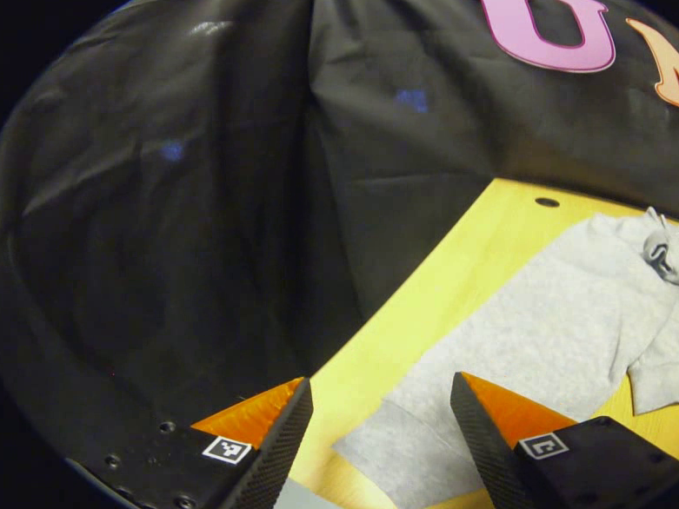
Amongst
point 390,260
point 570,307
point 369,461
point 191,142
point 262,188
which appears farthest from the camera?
point 390,260

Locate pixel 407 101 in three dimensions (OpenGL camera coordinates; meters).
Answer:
(0.138, 0.395, -0.525)

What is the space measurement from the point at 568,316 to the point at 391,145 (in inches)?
21.35

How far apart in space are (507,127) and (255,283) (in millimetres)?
646

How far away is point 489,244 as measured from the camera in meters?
0.33

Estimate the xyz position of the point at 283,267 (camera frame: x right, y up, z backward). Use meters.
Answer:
(-0.117, -0.029, -0.574)

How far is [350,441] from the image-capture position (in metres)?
0.14

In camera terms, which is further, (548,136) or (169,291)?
(548,136)

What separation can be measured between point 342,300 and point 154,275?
558mm

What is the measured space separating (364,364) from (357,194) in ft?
1.77

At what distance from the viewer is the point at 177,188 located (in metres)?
0.34

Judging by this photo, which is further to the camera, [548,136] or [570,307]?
[548,136]

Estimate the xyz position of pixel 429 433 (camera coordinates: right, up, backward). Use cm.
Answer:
(5.3, -13.1, -13.7)

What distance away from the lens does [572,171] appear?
43.0 centimetres

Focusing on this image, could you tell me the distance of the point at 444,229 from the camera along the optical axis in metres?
0.66

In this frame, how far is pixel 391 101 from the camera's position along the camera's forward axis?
1.750 feet

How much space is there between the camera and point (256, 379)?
521mm

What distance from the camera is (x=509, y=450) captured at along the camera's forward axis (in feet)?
0.19

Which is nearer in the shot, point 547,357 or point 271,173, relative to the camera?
point 547,357

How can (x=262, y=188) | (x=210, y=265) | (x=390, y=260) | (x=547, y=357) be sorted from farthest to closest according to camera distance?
(x=390, y=260)
(x=262, y=188)
(x=210, y=265)
(x=547, y=357)

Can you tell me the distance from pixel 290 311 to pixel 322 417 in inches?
17.96

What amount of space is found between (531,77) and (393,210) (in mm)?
501

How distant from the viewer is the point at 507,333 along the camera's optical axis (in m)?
0.20
